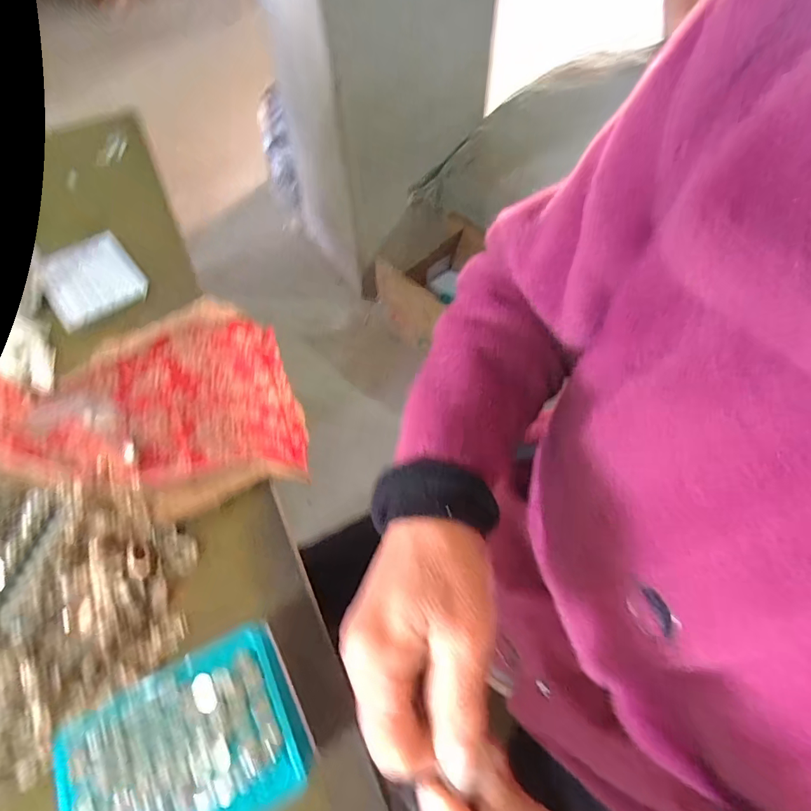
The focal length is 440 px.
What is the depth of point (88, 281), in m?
0.538
